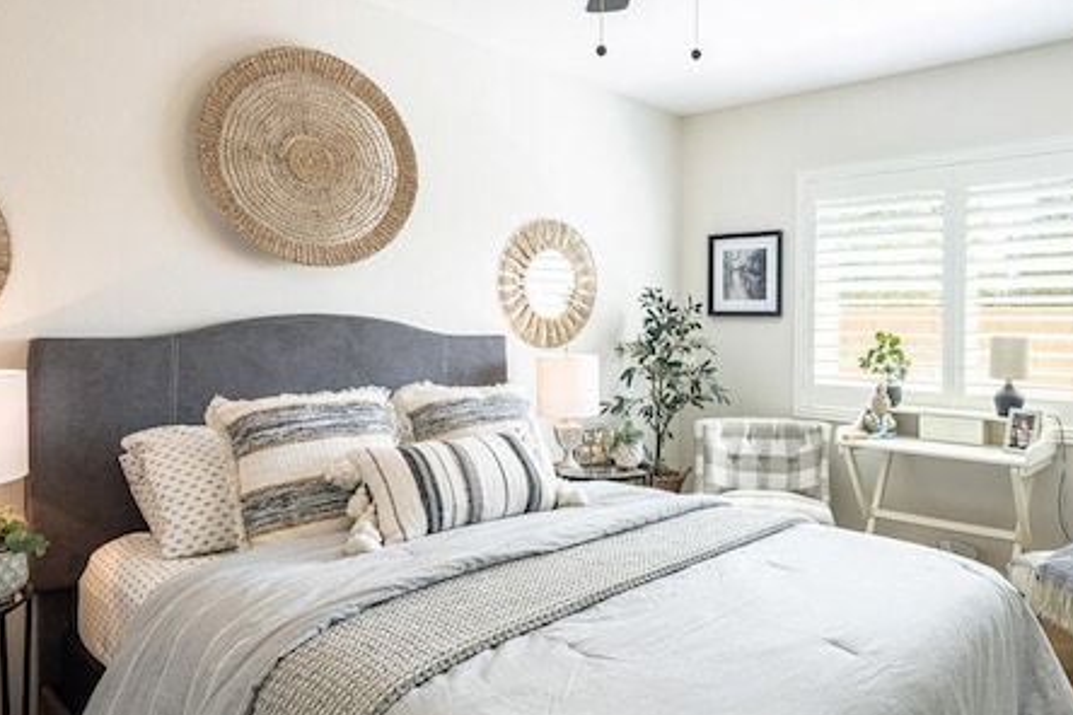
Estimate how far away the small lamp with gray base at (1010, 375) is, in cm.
358.0
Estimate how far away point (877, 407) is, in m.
4.012
